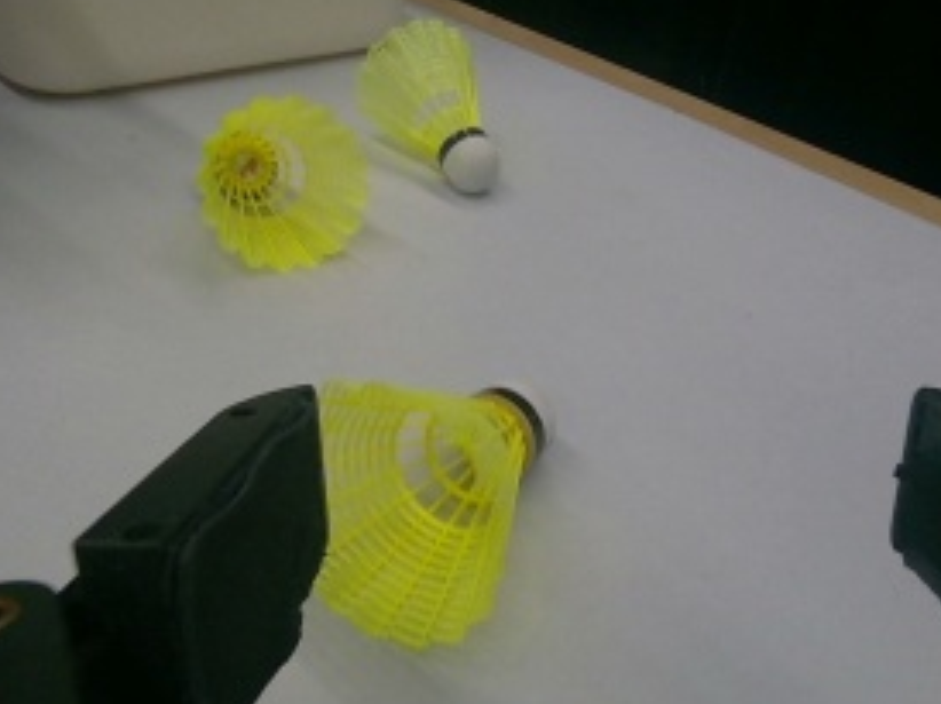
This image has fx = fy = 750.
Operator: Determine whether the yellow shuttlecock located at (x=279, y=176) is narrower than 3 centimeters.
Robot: No.
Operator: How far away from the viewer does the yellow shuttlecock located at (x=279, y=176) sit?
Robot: About 11.3 inches.
